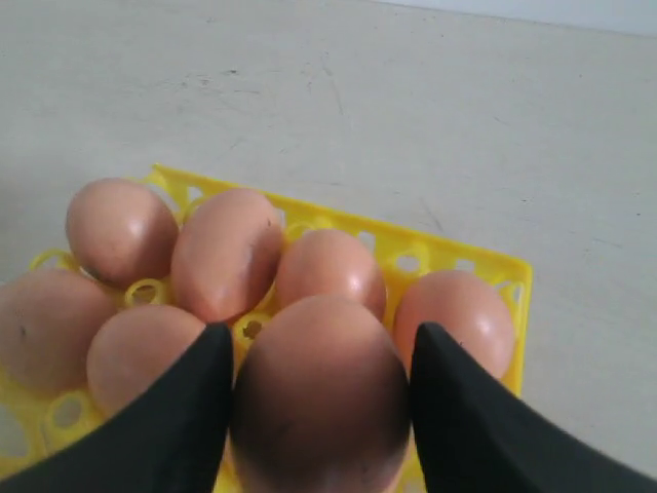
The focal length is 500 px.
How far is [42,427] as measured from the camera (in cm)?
17.2

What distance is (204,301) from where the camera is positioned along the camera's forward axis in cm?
19.1

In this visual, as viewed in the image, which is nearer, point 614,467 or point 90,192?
point 614,467

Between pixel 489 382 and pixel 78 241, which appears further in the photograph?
pixel 78 241

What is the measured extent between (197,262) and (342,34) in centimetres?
26.9

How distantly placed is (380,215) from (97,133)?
196 millimetres

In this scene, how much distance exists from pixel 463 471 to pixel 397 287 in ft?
0.401

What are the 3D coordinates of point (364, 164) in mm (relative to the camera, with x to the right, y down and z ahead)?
(23, -37, 311)

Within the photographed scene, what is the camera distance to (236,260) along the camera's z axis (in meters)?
0.193

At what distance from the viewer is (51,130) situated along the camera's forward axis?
33.6 centimetres

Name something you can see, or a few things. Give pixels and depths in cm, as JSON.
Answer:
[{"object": "brown egg", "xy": [321, 402], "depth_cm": 9.9}]

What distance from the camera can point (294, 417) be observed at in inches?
3.88

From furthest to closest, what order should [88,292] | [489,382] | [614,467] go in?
[88,292]
[489,382]
[614,467]

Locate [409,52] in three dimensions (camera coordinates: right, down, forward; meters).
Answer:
(0.061, -0.128, 0.380)

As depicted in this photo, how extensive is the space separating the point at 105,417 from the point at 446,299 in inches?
4.75

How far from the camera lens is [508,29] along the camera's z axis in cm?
39.4

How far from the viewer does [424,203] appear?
0.289m

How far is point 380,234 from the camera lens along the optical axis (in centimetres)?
24.9
